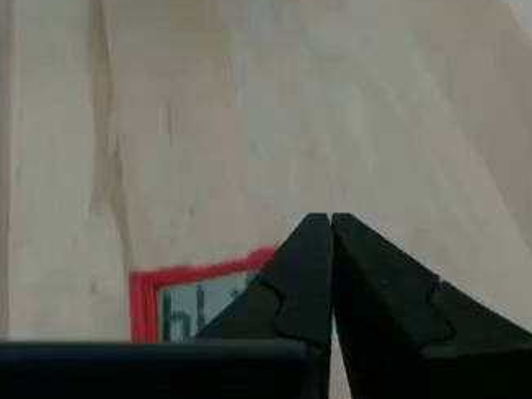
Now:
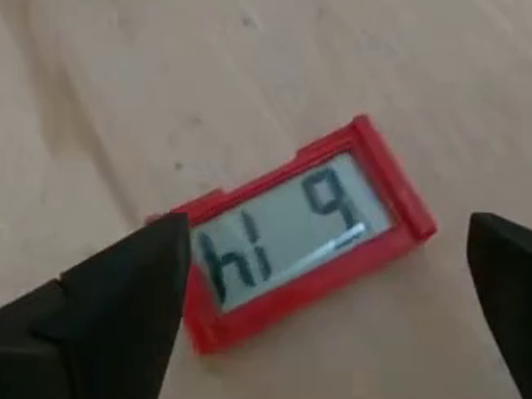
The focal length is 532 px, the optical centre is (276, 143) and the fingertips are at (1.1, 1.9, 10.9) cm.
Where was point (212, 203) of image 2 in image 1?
[181, 273]
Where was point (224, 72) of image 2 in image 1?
[225, 181]
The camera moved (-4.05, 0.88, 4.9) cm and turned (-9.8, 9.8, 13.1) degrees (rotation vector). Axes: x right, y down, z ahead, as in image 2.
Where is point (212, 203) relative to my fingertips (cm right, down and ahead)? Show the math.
Same point in image 1: (181, 273)
Lens distortion: small
Corrected for the turn = (181, 273) rotated by (9.8, -9.8, -13.1) degrees = (111, 212)
Disparity in x = 111 - 212 = -101 px
Pixels from centre = 111 - 276 = -165 px
Depth = (focal length × move right - pixels from centre × move ahead) / disparity = (532 × (-4.05) - (-165) × 4.9) / (-101) = (-2154.6 - (-808.5)) / (-101) = -1346.1 / (-101) = 13.3 cm
Right of the camera = (x - centre x) × depth / focal length = (212 - 276) × 13.3 / 532 = -1.6 cm
Down from the camera = (y - centre y) × depth / focal length = (203 - 143) × 13.3 / 532 = 1.5 cm
From the fingertips = (right, down, depth) - fingertips = (-1.6, 1.5, 13.3) - (1.1, 1.9, 10.9) = (-2.7, -0.4, 2.4) cm
Between the fingers? no
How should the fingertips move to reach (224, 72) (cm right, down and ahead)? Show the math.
Same point in image 1: (225, 181)
Lens distortion: small
Corrected for the turn = (225, 181) rotated by (9.8, -9.8, -13.1) degrees = (131, 112)
Disparity in x = 131 - 224 = -93 px
Pixels from centre = 131 - 276 = -145 px
Depth = (focal length × move right - pixels from centre × move ahead) / disparity = (532 × (-4.05) - (-145) × 4.9) / (-93) = (-2154.6 - (-710.5)) / (-93) = -1444.1 / (-93) = 15.5 cm
Right of the camera = (x - centre x) × depth / focal length = (224 - 276) × 15.5 / 532 = -1.5 cm
Down from the camera = (y - centre y) × depth / focal length = (72 - 143) × 15.5 / 532 = -2.1 cm
From the fingertips = (right, down, depth) - fingertips = (-1.5, -2.1, 15.5) - (1.1, 1.9, 10.9) = (-2.6, -4.0, 4.6) cm
Between the fingers? no
